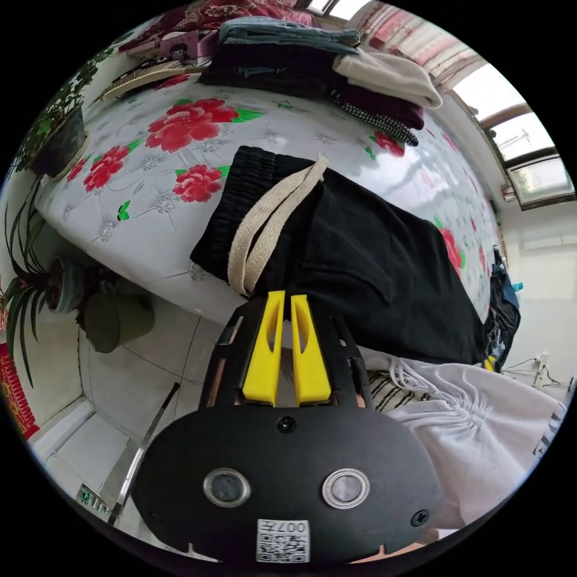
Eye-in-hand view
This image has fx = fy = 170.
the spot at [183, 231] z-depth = 20 cm
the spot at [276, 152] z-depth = 24 cm
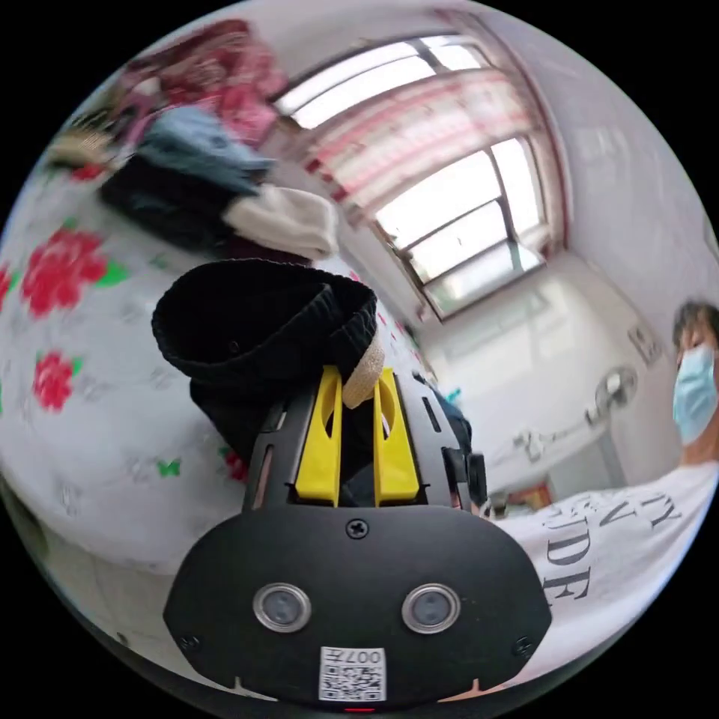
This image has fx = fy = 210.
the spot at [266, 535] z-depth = 4 cm
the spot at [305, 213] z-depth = 46 cm
